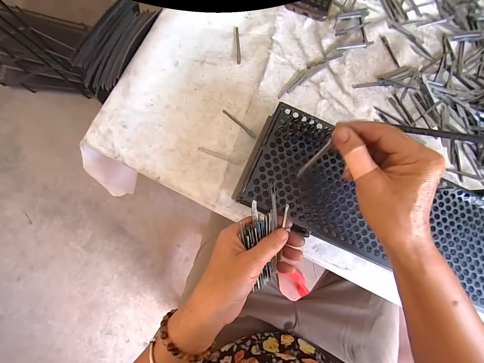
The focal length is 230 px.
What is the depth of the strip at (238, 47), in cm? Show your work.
Opposite edges: (236, 26), (239, 64)
Real size ~ 6.2 cm
Size in the image = sqrt((239 - 236)**2 + (64 - 26)**2) = 38 px
Distance = focal length * real size / size in the image = 230 * 6.2 / 38 = 37.5 cm
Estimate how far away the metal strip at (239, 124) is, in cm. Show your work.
Opposite edges: (223, 109), (256, 138)
Real size ~ 6.7 cm
Size in the image = sqrt((256 - 223)**2 + (138 - 109)**2) = 44 px
Distance = focal length * real size / size in the image = 230 * 6.7 / 44 = 35.0 cm
